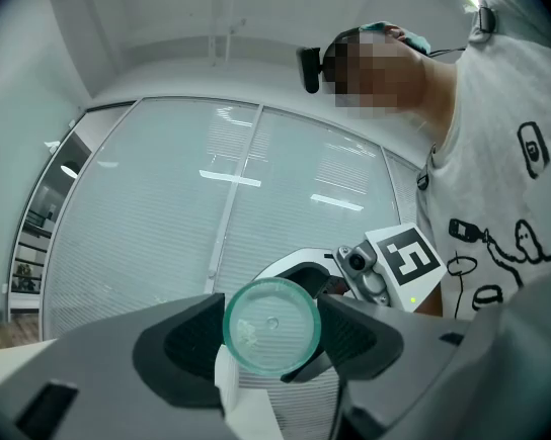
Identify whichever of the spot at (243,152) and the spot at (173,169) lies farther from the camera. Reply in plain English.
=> Out of the spot at (243,152) and the spot at (173,169), the one further from the camera is the spot at (243,152).
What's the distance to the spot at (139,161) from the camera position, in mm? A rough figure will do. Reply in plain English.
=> By my estimate, the spot at (139,161) is 674 mm from the camera.
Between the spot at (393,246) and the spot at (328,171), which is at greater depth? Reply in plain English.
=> When the spot at (393,246) and the spot at (328,171) are compared by camera distance, the farther is the spot at (328,171).
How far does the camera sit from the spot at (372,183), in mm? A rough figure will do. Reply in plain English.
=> The z-distance from the camera to the spot at (372,183) is 947 mm.
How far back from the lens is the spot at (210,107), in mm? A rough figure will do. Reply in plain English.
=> From the lens, the spot at (210,107) is about 925 mm away.
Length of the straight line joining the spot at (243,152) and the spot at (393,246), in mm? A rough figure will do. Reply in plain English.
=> Measured in 3D, the distance from the spot at (243,152) to the spot at (393,246) is 851 mm.
